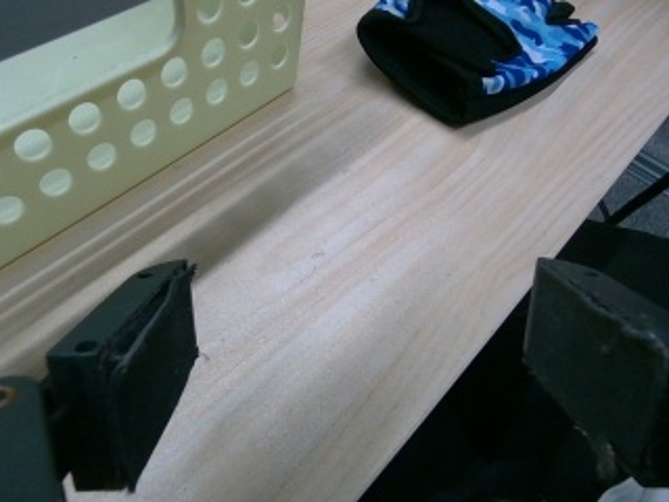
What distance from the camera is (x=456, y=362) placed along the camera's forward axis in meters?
0.139

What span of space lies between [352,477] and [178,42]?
0.129 meters

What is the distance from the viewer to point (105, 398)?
61 mm

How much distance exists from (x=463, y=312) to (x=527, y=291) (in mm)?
26

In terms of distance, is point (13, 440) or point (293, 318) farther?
point (293, 318)

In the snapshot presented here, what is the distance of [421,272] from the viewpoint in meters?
0.154

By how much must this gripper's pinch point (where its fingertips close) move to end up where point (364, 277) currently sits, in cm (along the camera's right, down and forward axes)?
(0.2, 0.1, 3.7)

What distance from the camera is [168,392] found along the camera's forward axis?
0.081m

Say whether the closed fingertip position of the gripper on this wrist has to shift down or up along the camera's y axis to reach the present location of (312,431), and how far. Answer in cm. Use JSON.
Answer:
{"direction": "down", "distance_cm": 4.2}

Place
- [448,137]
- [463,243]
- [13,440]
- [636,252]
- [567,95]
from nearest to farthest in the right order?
[13,440], [463,243], [448,137], [567,95], [636,252]

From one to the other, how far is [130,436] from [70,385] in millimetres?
12

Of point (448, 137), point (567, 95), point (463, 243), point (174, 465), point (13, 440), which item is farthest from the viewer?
point (567, 95)

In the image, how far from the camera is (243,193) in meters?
0.162

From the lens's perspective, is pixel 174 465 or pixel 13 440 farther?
pixel 174 465

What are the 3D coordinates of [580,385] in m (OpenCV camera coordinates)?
(0.044, 0.024, 0.081)

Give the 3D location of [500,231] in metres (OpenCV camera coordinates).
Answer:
(0.061, -0.007, 0.167)

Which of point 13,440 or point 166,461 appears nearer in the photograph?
point 13,440

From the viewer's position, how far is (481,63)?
188 millimetres

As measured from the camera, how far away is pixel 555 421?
25.1 cm

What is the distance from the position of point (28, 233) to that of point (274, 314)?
0.257 ft

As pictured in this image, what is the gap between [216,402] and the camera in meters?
0.124

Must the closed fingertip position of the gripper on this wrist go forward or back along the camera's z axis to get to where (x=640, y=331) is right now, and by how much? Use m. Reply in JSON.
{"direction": "back", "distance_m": 0.047}

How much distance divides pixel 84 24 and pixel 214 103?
0.218 feet

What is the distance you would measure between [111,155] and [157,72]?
3.0 cm

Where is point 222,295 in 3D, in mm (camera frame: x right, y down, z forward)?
(-35, 14, 141)

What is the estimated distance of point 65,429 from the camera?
6.0cm

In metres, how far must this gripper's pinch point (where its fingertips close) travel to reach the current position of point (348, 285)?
0.035
